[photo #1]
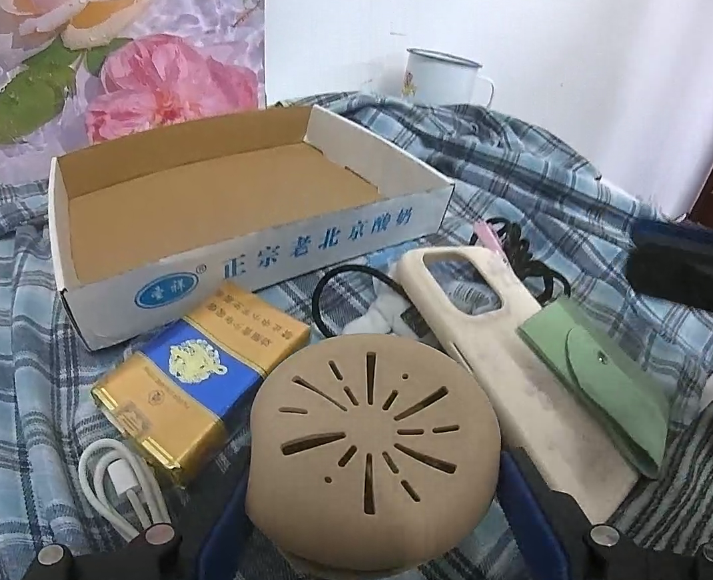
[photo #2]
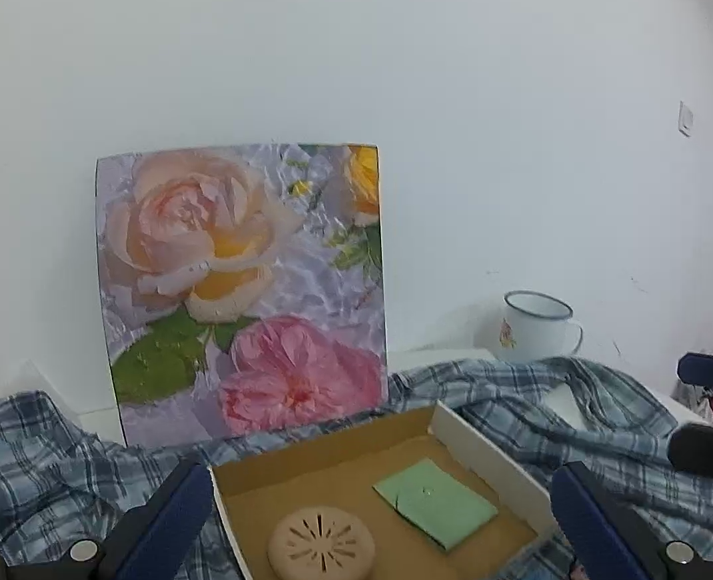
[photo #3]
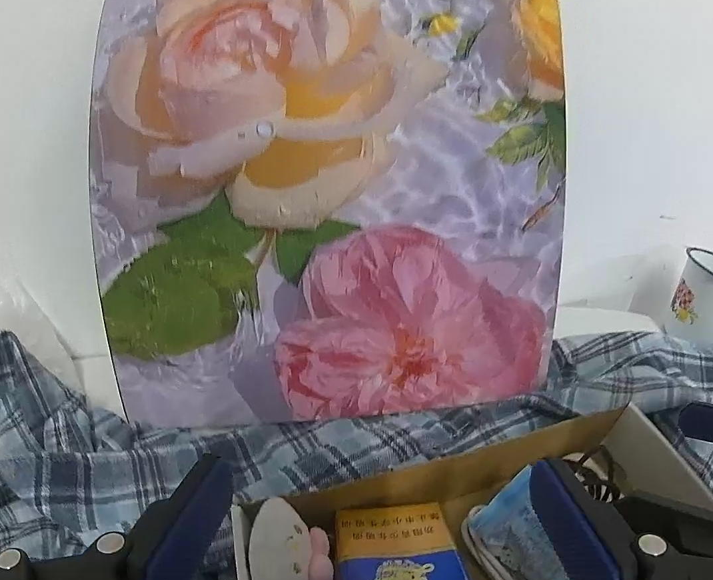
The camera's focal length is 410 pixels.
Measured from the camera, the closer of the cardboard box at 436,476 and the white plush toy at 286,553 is the white plush toy.
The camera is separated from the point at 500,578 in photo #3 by 14.6 cm.
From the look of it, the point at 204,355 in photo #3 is 23.3 cm from the camera.
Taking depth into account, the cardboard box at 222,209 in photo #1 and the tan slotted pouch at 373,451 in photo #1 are 22.3 cm apart.
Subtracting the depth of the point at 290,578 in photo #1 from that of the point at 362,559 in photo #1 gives -3.0 cm.
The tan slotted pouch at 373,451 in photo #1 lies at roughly 10.1 cm from the camera.
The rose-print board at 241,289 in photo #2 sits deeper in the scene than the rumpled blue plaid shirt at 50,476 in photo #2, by 14.0 cm.
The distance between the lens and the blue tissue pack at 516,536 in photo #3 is 14.0 cm.
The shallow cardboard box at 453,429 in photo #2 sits 38.7 cm from the camera.
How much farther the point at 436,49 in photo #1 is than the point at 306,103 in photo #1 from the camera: 16.7 cm.
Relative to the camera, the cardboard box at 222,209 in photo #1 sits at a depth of 27.4 cm.
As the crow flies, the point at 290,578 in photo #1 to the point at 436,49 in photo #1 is 72.2 cm.
